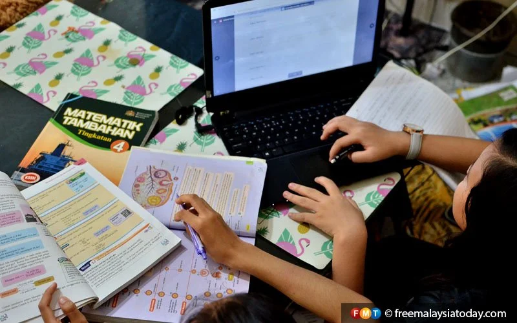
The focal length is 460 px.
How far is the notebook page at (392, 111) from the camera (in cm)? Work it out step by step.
Opposite edges: (355, 101), (463, 176)
Physical size ≈ 30.5 cm
Size in pixels = sqrt((463 - 355)^2 + (176 - 101)^2) = 131 px
Distance = focal length * physical size / size in pixels = 460 * 30.5 / 131 = 107.1 cm
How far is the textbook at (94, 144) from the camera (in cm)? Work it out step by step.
Opposite edges: (12, 178), (157, 114)
Physical size ≈ 33.4 cm
Size in pixels = sqrt((157 - 12)^2 + (178 - 114)^2) = 158 px
Distance = focal length * physical size / size in pixels = 460 * 33.4 / 158 = 97.2 cm
